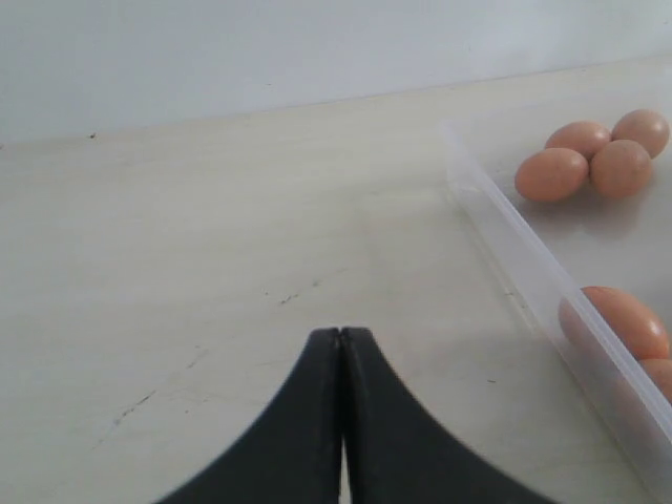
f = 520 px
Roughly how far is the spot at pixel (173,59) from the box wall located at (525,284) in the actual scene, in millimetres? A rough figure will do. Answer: 472 millimetres.
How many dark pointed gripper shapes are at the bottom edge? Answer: One
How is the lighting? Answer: The lighting is soft and fairly even, with no harsh shadows.
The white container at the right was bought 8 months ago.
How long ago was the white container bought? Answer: The white container was bought 8 months ago.
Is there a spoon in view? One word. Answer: No
